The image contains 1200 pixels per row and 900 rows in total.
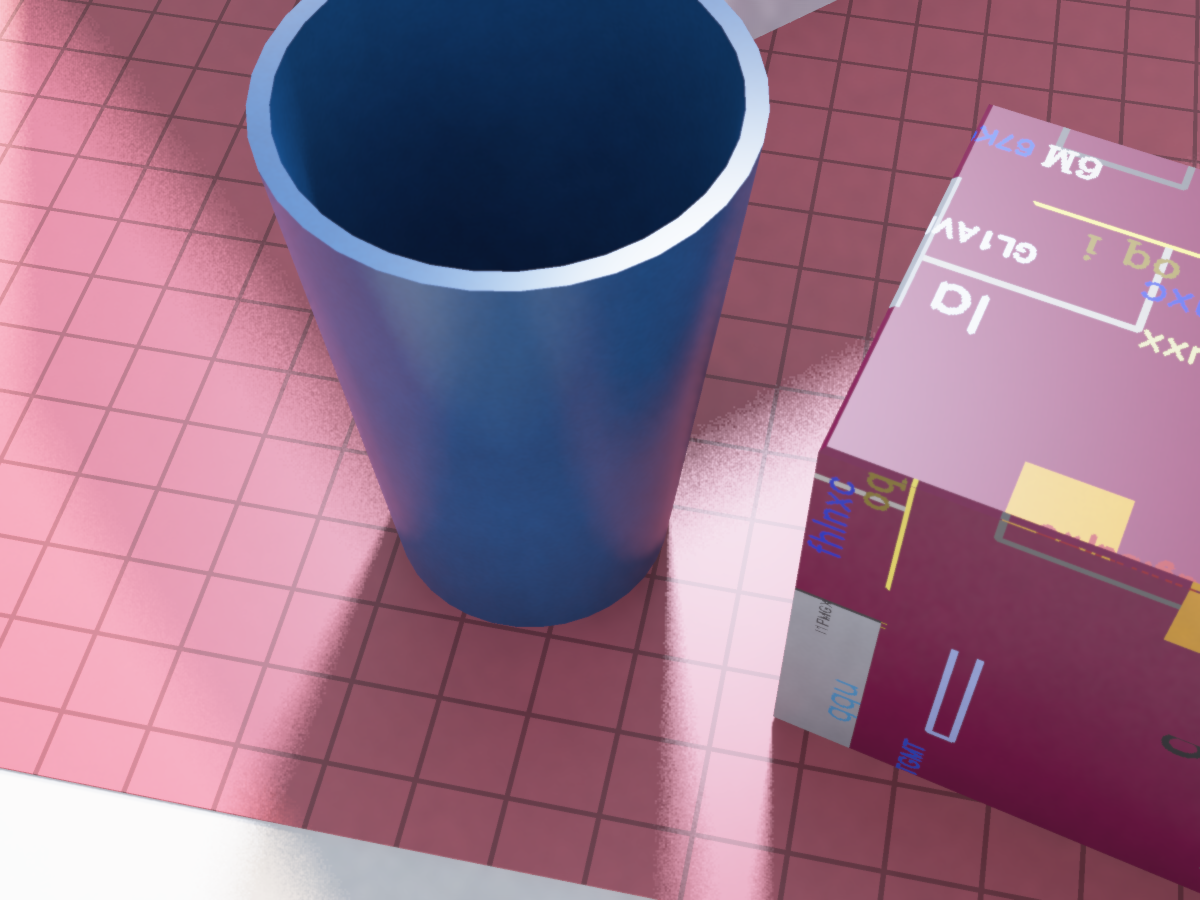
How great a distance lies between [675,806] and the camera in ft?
0.902

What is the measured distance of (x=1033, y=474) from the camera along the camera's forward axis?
0.721ft

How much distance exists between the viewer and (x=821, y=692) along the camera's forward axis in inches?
10.63

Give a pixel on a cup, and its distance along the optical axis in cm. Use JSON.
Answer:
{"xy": [516, 172], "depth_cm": 27.6}

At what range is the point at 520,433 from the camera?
23.7cm

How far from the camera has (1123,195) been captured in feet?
0.811

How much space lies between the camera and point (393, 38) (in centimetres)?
25.0

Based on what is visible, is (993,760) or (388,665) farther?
(388,665)

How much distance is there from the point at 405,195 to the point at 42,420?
0.304 ft

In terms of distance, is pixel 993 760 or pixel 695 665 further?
pixel 695 665

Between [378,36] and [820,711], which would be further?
[820,711]

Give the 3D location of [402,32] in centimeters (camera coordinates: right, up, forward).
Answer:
(-2.8, 6.0, 25.1)

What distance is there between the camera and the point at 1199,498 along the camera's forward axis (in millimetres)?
218

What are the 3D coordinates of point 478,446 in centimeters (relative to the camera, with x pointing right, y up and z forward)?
(-1.7, 0.0, 24.1)

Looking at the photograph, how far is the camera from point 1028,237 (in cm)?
24.3

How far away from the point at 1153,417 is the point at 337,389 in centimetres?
15.5

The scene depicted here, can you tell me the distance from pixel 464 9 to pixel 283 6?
0.473 ft

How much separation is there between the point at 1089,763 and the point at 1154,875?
0.099 ft
